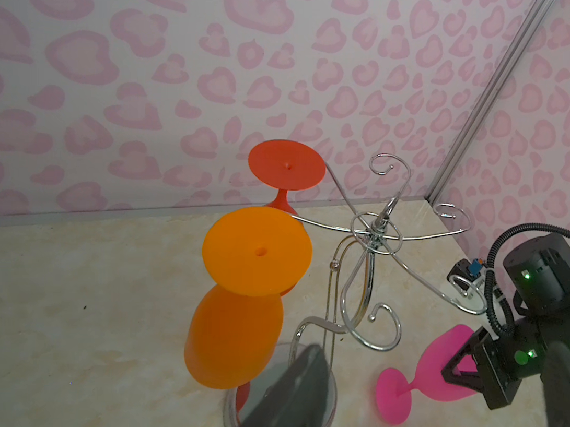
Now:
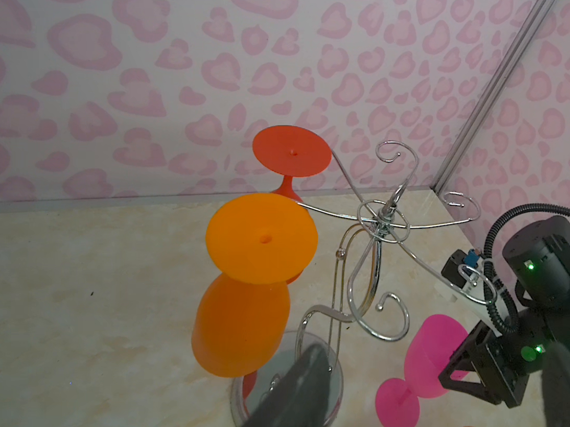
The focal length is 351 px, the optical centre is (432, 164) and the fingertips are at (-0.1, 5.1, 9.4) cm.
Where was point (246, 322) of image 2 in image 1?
[240, 334]
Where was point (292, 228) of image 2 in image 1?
[287, 241]
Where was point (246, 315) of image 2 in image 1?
[239, 326]
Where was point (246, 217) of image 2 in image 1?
[242, 231]
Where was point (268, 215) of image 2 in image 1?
[264, 228]
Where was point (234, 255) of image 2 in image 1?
[230, 268]
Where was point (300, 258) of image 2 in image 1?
[294, 270]
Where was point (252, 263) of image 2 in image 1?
[247, 276]
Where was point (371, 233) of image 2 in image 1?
[364, 244]
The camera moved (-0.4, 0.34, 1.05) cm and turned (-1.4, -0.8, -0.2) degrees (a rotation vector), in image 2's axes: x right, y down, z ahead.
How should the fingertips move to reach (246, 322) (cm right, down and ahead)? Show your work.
Match in image 1: (240, 334)
Lens distortion: small
Without the rotation = (240, 334) rotated by (1.4, 0.8, 0.2) degrees = (248, 322)
Disparity in x = 248 − 246 = 2 px, too small to triangulate
Depth by eye ≈ 29.8 cm
Right of the camera ≈ -15.7 cm
Down from the camera ≈ 12.6 cm
From the fingertips = (right, down, depth) − fingertips = (-15.7, 12.6, 29.8) − (-0.1, 5.1, 9.4) = (-15.6, 7.5, 20.4) cm
If I closed now, would that point be between the fingertips? no
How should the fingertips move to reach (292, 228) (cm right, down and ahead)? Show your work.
Match in image 1: (287, 241)
Lens distortion: small
Without the rotation = (287, 241) rotated by (1.4, 0.8, 0.2) degrees = (293, 231)
Disparity in y = 231 − 228 = 3 px, too small to triangulate
Depth by eye ≈ 27.9 cm
Right of the camera ≈ -11.1 cm
Down from the camera ≈ 4.8 cm
From the fingertips = (right, down, depth) − fingertips = (-11.1, 4.8, 27.9) − (-0.1, 5.1, 9.4) = (-11.0, -0.3, 18.5) cm
If I closed now, would that point be between the fingertips? no
